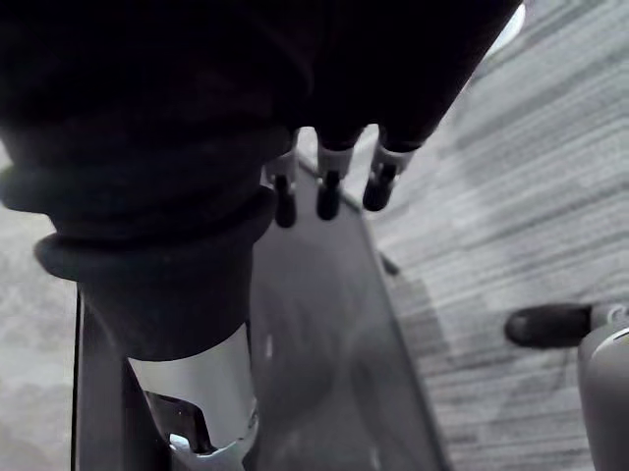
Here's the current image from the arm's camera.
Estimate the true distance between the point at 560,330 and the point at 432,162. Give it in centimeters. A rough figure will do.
The Euclidean distance from the point at 560,330 to the point at 432,162 measures 38 centimetres.
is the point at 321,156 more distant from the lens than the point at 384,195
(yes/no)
no
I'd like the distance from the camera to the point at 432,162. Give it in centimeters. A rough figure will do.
The point at 432,162 sits 64 centimetres from the camera.
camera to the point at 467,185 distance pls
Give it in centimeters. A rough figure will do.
The range from the camera to the point at 467,185 is 59 centimetres.
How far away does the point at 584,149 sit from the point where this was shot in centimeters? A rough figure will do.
The scene depth at the point at 584,149 is 49 centimetres.
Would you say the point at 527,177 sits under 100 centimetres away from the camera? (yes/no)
yes
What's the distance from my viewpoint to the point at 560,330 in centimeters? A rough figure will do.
The distance between the lens and the point at 560,330 is 46 centimetres.
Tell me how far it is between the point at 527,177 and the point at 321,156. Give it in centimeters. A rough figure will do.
The segment joining the point at 527,177 and the point at 321,156 has a length of 56 centimetres.
